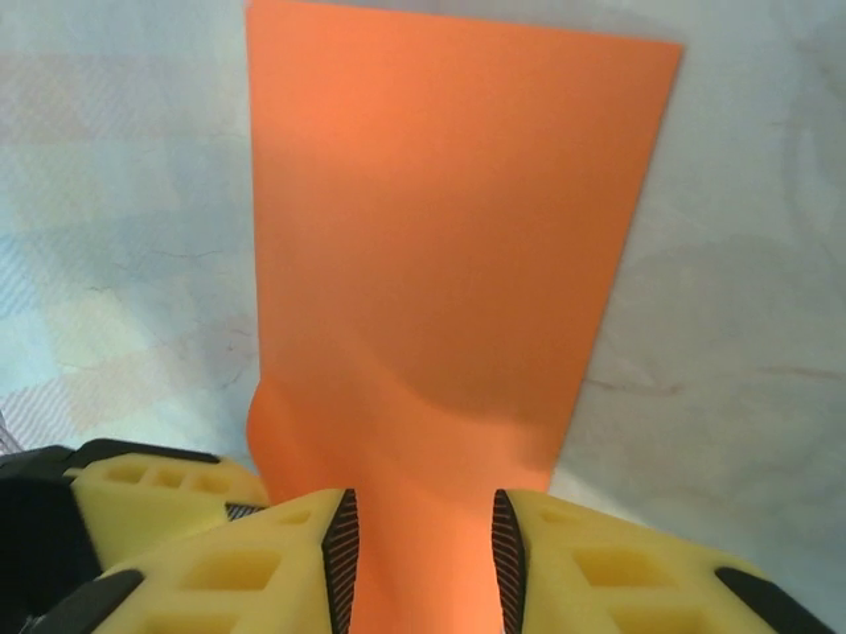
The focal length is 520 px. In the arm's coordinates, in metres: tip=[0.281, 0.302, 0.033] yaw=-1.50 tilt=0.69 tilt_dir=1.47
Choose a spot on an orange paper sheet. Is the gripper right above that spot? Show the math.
Orange paper sheet: at (451, 165)
Where the gripper would land: (496, 451)
Error right in the picture ~ -0.012 m
Error up in the picture ~ 0.059 m
Picture right, in the arm's axes = (cos(yaw), sin(yaw)) = (cos(-1.50), sin(-1.50)) = (0.071, -0.997)
Picture up, in the arm's axes = (-sin(yaw), cos(yaw)) = (0.997, 0.071)
Move = error right * picture right + error up * picture up = -0.012 * (0.071, -0.997) + 0.059 * (0.997, 0.071) = (0.058, 0.016) m
New position = tip + move = (0.281, 0.302) + (0.058, 0.016) = (0.339, 0.318) m
Distance to move = sqrt(0.058**2 + 0.016**2) = 0.060 m
Lined up (within 0.02 m)? 0.060 >= 0.02, so no
